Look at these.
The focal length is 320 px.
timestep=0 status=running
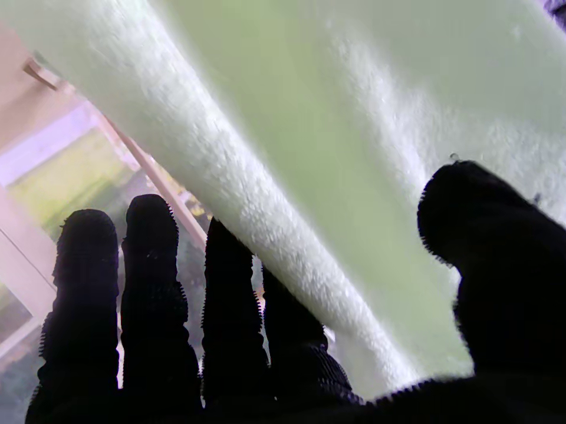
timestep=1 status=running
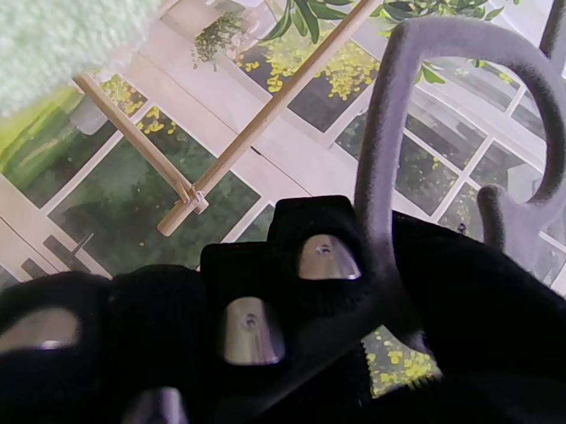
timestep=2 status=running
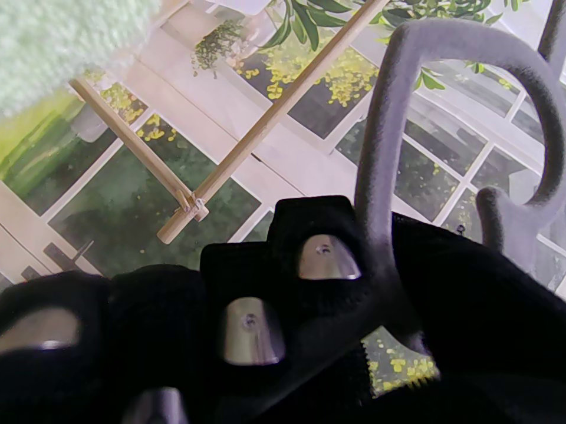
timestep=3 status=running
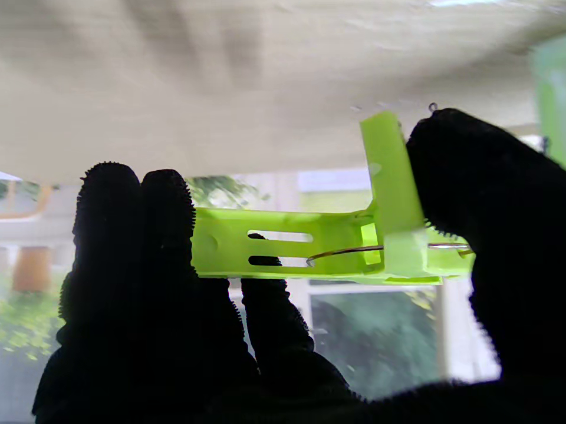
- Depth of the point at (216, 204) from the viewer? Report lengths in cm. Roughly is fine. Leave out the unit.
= 59
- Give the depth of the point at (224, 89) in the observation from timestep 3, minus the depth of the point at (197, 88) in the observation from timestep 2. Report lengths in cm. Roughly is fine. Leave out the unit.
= -17
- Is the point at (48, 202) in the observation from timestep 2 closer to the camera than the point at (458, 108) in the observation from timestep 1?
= yes
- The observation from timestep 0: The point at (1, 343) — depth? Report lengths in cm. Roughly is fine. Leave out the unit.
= 40
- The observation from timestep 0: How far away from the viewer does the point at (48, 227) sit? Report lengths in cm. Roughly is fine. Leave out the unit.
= 44
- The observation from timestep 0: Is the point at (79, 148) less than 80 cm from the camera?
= yes
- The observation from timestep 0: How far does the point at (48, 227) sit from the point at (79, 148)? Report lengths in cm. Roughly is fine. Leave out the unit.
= 13
